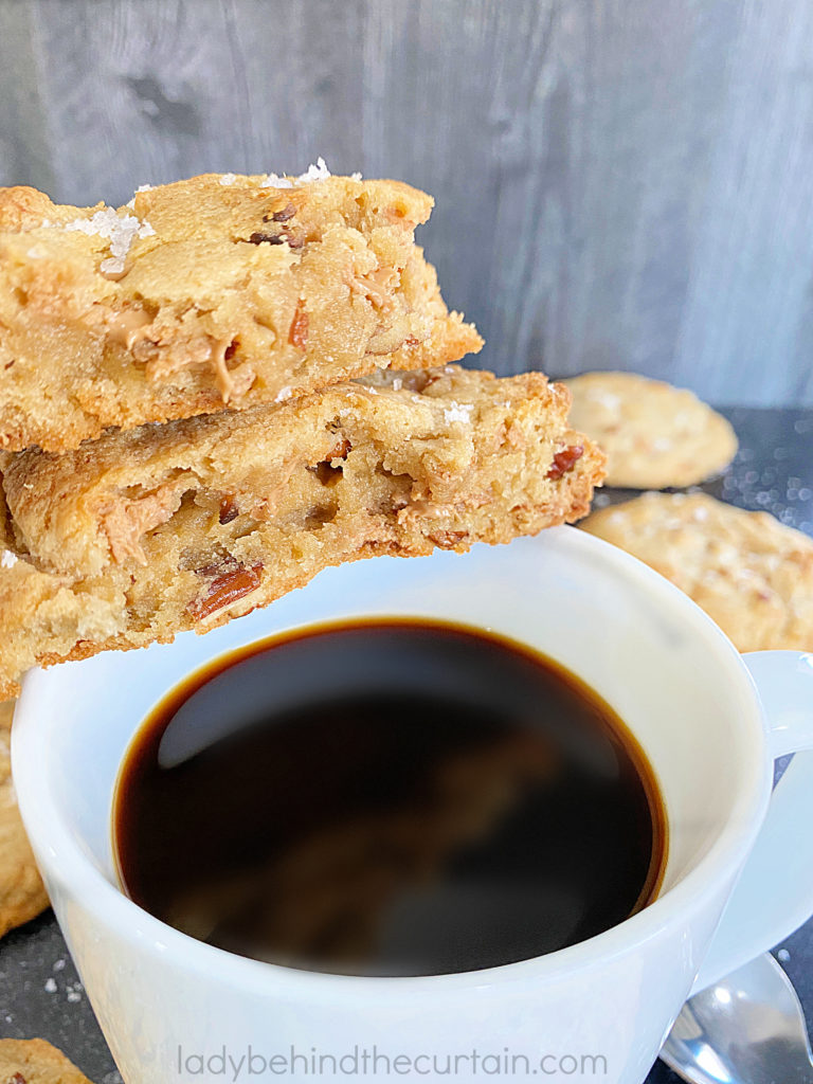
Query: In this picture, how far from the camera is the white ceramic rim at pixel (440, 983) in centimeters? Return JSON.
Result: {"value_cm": 15.6}
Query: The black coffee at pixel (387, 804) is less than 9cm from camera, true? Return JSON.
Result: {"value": false}
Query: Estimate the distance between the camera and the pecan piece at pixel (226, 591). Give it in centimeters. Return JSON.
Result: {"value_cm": 20.1}
